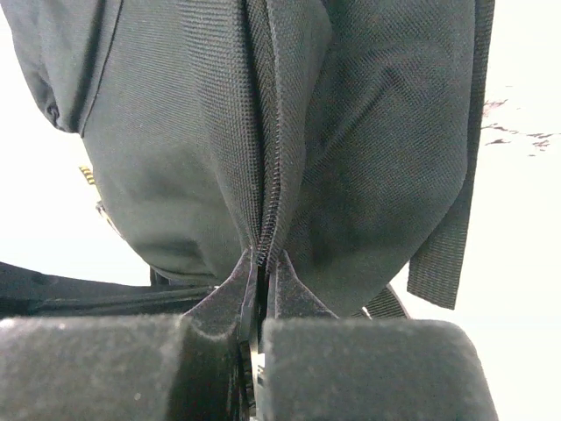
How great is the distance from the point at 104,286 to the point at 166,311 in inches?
1.24

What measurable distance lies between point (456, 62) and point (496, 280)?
0.308 ft

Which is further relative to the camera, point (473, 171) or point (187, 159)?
point (187, 159)

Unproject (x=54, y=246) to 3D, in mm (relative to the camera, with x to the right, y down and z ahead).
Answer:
(-463, 67, 689)

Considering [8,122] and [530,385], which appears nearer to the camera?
[530,385]

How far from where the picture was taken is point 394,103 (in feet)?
0.44

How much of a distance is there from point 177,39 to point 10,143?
655mm

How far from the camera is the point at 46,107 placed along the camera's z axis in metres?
0.26

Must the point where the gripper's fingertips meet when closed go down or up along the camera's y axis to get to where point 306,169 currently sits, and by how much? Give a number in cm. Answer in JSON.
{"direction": "up", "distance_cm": 3.9}

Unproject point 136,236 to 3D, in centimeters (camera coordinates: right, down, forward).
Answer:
(-11.0, 1.7, 25.6)

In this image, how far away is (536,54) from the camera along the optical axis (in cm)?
11.9

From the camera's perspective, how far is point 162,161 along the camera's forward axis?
0.670 ft

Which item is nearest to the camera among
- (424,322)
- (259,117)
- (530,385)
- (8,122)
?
(424,322)

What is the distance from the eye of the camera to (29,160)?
65.2 cm

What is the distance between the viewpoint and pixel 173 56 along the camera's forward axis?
172 millimetres

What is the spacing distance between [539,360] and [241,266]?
136 millimetres

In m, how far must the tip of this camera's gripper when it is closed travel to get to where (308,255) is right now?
0.03

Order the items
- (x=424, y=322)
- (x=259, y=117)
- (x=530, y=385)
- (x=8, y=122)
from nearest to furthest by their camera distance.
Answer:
(x=424, y=322), (x=259, y=117), (x=530, y=385), (x=8, y=122)

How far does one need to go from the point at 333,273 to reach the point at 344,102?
0.09 meters

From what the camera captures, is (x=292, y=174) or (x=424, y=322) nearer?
(x=424, y=322)

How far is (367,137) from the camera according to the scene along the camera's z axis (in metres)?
0.14

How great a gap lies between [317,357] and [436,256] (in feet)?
0.49

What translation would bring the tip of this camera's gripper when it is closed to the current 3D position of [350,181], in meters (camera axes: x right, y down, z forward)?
(0.036, -0.034, 0.007)

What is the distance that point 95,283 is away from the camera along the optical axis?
0.16 meters

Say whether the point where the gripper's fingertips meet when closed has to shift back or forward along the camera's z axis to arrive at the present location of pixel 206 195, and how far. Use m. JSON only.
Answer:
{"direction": "forward", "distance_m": 0.050}

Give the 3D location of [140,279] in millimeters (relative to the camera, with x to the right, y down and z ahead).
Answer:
(-220, 102, 527)

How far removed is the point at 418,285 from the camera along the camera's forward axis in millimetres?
174
